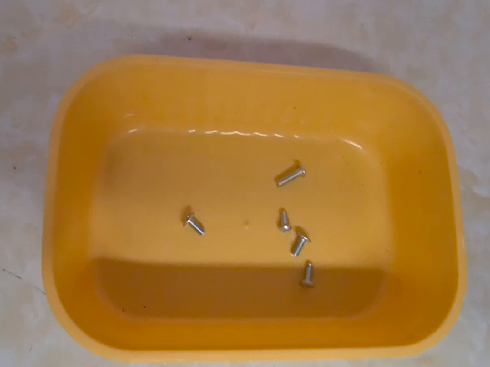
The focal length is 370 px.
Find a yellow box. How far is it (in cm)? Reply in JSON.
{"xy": [177, 134], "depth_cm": 27.9}
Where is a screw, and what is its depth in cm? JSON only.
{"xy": [296, 171], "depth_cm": 28.4}
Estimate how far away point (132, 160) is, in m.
0.272
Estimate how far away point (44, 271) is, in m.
0.194
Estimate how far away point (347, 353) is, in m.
0.208
